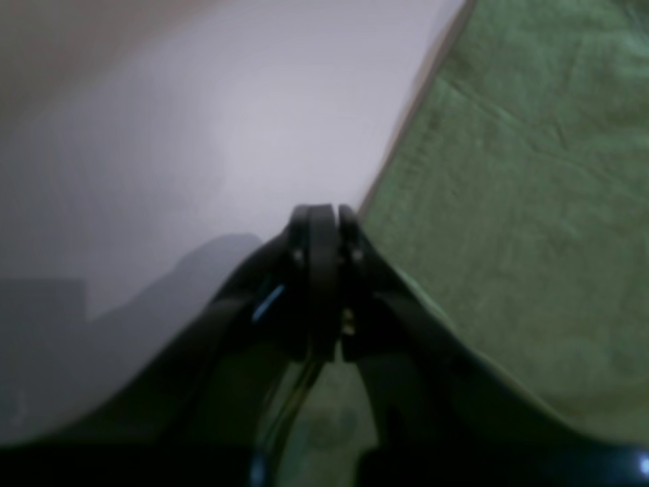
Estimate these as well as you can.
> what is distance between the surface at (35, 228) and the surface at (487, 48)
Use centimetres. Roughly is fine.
approx. 21 centimetres
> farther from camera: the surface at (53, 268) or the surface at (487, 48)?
the surface at (487, 48)
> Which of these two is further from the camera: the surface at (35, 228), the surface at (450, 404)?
the surface at (35, 228)
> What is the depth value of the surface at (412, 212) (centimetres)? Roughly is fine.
approx. 16 centimetres
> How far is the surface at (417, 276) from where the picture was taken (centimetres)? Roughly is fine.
approx. 16 centimetres
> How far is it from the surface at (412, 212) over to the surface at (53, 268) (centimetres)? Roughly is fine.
approx. 15 centimetres
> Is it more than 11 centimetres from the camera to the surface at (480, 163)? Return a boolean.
true
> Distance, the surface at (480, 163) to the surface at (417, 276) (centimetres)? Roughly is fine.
approx. 6 centimetres
